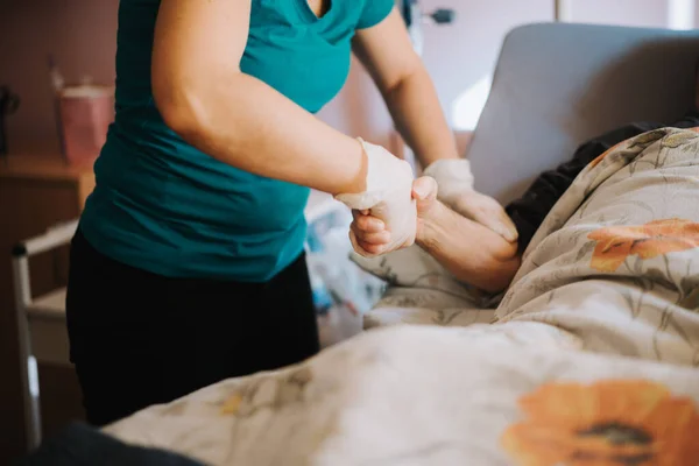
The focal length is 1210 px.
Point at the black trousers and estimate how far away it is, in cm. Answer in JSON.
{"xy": [176, 331], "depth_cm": 186.5}
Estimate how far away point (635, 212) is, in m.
1.700
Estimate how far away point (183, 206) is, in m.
1.821
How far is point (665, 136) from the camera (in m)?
1.813
